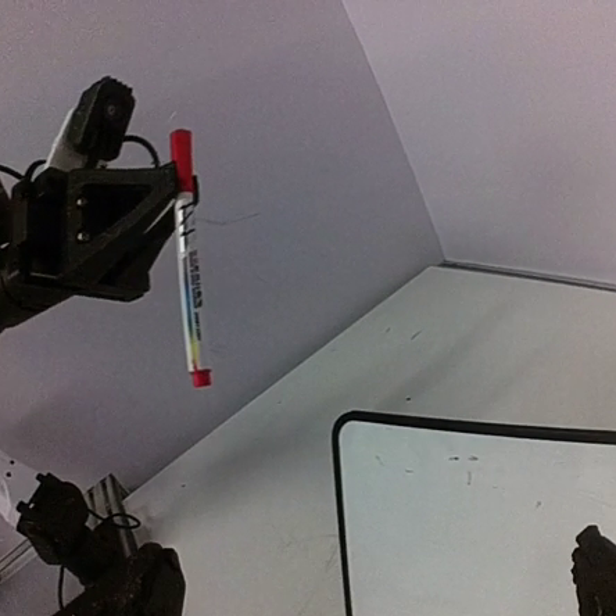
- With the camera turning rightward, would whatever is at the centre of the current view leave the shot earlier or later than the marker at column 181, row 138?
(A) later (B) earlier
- (A) later
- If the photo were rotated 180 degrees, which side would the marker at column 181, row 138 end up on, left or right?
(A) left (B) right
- (B) right
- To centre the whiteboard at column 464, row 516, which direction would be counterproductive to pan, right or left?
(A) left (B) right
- (A) left
